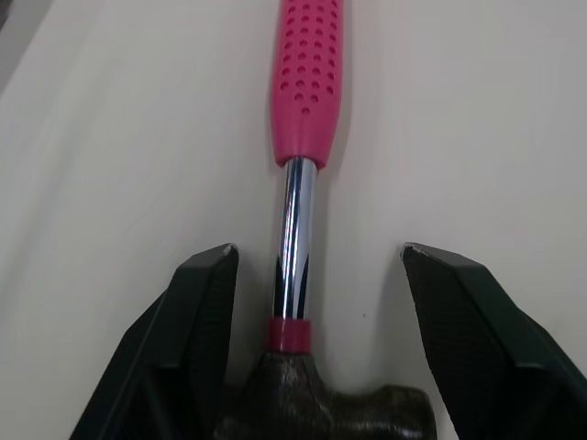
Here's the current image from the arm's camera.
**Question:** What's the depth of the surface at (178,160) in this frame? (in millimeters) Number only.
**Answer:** 112

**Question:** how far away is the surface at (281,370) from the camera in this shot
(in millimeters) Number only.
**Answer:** 87

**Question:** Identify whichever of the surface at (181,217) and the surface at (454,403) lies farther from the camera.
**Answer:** surface at (181,217)

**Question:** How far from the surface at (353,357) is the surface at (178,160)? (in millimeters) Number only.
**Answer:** 77

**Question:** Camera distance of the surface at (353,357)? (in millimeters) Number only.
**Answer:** 91

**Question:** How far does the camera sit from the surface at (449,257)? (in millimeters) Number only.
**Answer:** 86

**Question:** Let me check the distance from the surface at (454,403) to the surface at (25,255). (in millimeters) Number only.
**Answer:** 119

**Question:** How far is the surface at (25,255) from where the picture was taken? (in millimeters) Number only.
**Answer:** 104

